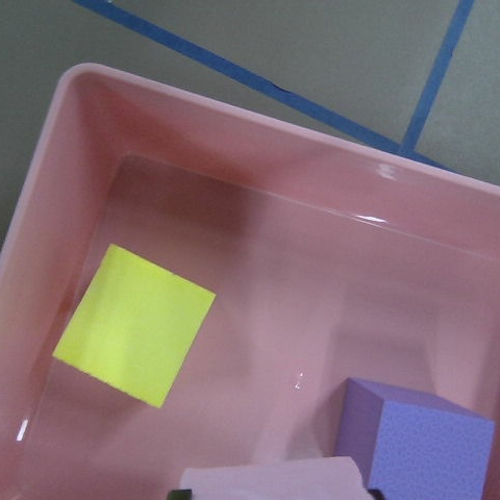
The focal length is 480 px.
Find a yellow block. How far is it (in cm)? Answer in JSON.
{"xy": [130, 332], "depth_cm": 25.0}
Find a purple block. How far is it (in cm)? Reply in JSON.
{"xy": [420, 447], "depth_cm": 25.5}
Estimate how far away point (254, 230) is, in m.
0.32
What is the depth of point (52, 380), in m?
0.30
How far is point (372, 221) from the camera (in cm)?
32.0
